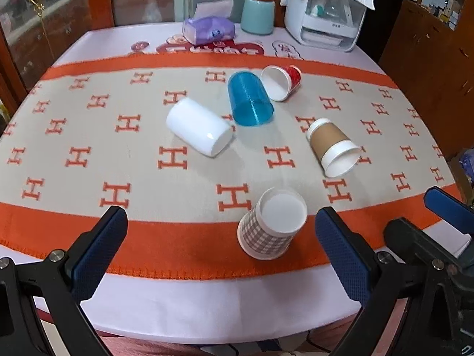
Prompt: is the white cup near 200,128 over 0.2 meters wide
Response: No.

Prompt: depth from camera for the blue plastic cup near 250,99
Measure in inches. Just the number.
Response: 14.3

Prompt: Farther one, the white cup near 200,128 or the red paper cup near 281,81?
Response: red paper cup

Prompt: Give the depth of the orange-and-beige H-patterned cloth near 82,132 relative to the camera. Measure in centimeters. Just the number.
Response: 37.3

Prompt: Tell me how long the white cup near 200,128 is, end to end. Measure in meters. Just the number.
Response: 0.105

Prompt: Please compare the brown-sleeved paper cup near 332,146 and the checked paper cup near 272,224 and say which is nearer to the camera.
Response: checked paper cup

